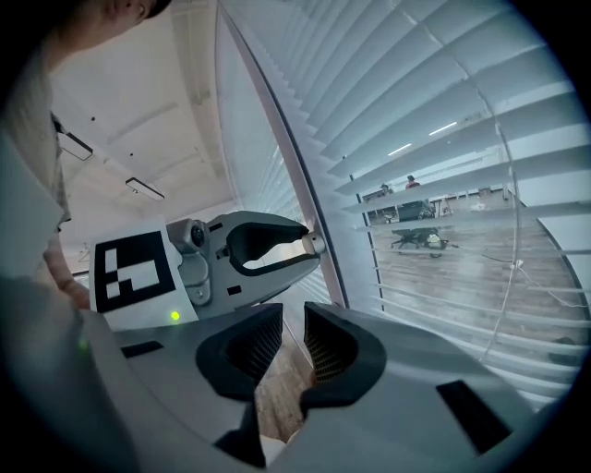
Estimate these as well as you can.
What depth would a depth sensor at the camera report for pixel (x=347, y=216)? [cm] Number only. 17.4
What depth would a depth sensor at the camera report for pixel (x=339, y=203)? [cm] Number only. 17.3
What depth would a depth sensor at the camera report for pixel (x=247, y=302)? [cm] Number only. 11.9
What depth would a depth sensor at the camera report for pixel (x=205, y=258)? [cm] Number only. 12.2
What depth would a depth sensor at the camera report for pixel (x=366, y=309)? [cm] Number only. 17.3
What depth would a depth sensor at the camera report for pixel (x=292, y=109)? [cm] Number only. 16.8
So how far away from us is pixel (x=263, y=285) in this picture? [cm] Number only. 13.4
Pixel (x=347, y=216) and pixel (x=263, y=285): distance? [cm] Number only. 13.1
